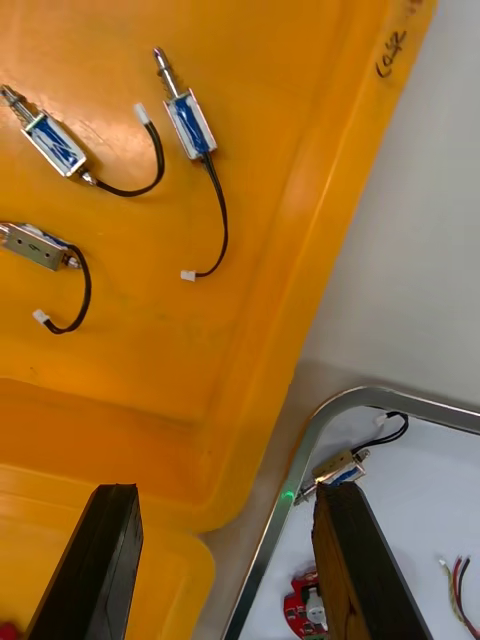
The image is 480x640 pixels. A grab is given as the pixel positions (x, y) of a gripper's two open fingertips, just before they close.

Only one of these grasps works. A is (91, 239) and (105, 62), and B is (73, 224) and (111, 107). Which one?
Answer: B

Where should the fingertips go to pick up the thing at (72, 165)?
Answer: [[15, 116], [176, 191]]

